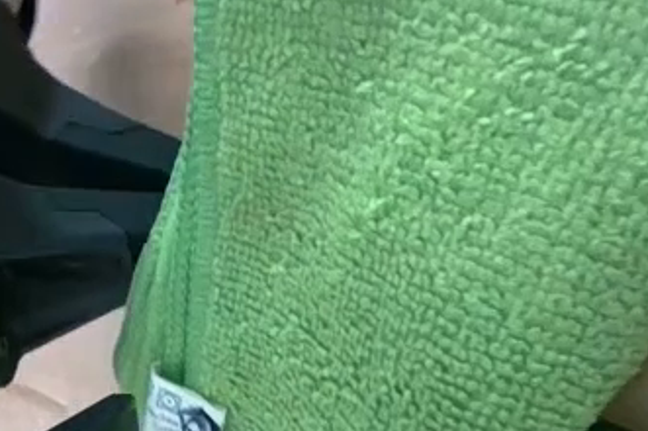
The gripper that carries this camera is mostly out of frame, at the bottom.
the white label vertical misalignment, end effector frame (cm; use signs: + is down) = +1.1
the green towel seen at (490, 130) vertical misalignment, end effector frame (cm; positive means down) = -4.9
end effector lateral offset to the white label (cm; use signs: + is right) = -3.2
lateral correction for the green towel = right
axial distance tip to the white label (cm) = 1.7
